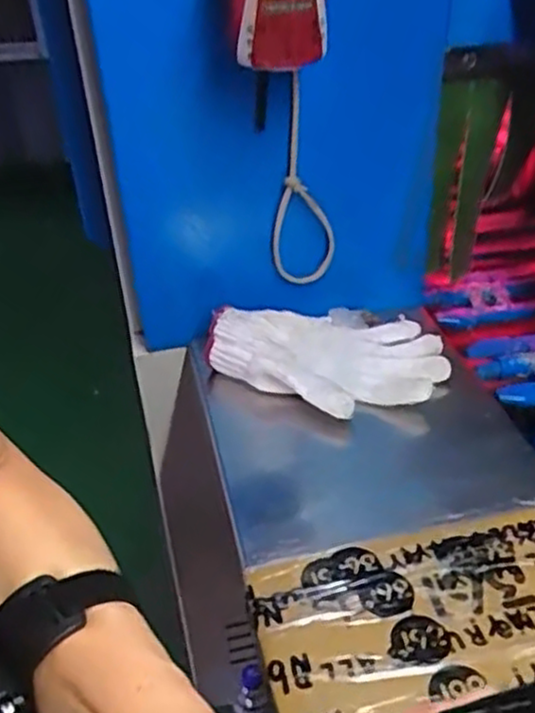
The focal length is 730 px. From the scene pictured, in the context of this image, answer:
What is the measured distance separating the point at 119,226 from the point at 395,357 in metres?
0.281

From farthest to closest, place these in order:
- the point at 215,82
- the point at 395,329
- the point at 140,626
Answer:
the point at 395,329
the point at 215,82
the point at 140,626

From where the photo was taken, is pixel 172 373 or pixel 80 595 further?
pixel 172 373

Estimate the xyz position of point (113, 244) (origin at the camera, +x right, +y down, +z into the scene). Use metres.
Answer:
(-0.146, -0.107, 0.707)

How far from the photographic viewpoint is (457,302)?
0.804 meters

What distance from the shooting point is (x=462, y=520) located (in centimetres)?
49.6

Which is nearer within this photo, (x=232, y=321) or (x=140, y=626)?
(x=140, y=626)

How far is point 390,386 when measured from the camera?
605 millimetres

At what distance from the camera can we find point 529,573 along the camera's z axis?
0.458 m

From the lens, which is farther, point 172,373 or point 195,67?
point 172,373

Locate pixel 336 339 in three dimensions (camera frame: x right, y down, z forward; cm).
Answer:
(6.2, -1.6, 66.3)

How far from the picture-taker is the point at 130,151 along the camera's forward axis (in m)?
0.704

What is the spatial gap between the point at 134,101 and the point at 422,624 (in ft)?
1.629

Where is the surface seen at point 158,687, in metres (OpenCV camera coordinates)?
(-0.044, 0.133, 0.294)

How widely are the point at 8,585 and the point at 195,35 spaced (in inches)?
17.32

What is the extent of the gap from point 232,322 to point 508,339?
0.914 feet

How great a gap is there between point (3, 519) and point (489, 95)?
567 millimetres

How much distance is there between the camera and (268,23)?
499mm

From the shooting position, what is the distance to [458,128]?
72.5cm

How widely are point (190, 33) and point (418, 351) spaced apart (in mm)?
323

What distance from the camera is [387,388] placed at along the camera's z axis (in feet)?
1.980

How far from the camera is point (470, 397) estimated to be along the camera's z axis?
62.4 cm

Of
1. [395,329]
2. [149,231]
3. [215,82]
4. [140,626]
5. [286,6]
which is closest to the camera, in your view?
[140,626]
